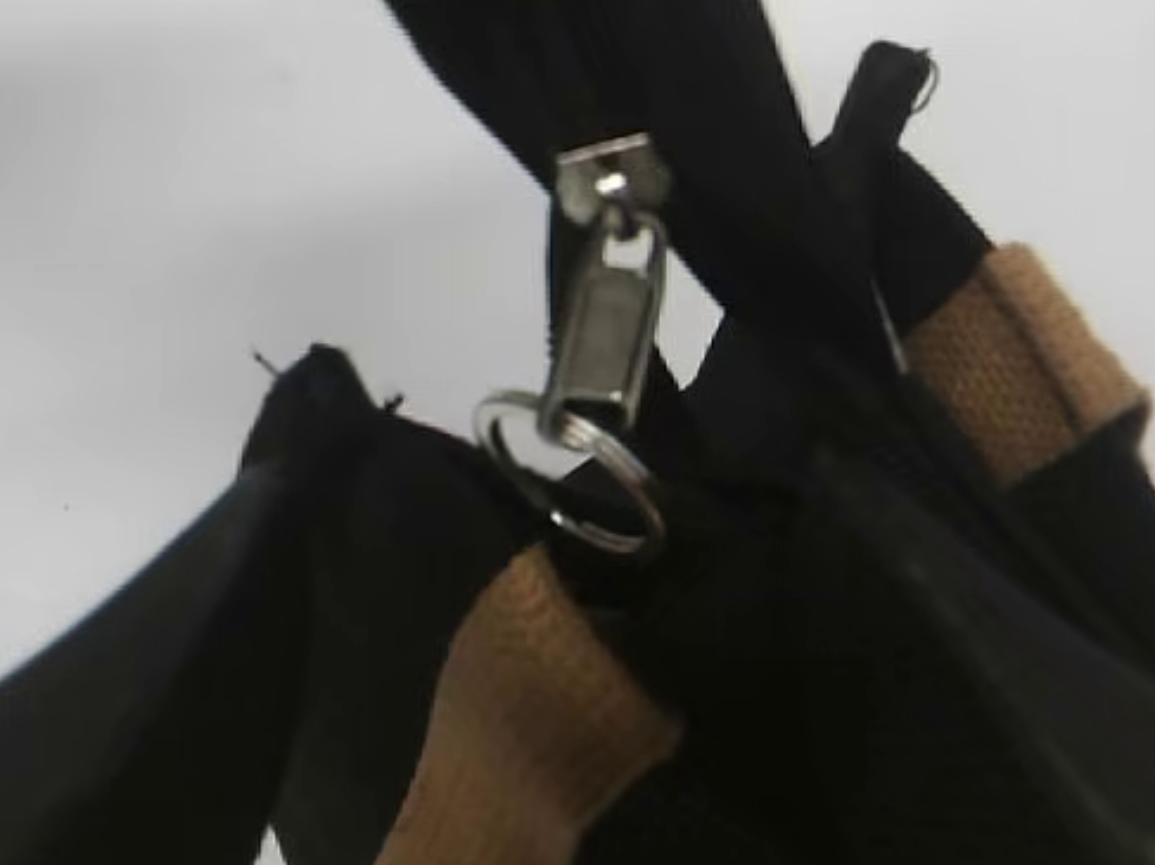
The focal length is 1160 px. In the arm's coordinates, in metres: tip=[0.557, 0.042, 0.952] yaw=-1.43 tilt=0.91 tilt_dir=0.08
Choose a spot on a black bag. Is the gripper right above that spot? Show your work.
Black bag: at (862, 643)
Going straight down, the gripper lands at: (550, 584)
Offset right in the picture ≈ 0.025 m
Offset up in the picture ≈ -0.013 m
Picture right, in the arm's axes = (cos(yaw), sin(yaw)) = (cos(-1.43), sin(-1.43)) = (0.140, -0.990)
Picture up, in the arm's axes = (-sin(yaw), cos(yaw)) = (0.990, 0.140)
Move = offset right × picture right + offset up × picture up = 0.025 × (0.140, -0.990) + (-0.013) × (0.990, 0.140) = (-0.009, -0.027) m
Goal = tip + move = (0.557, 0.042) + (-0.009, -0.027) = (0.548, 0.015) m
Distance to move = √((-0.009)² + (-0.027)²) = 0.028 m
Lined up (within 0.02 m)? 0.028 ≥ 0.02, so no
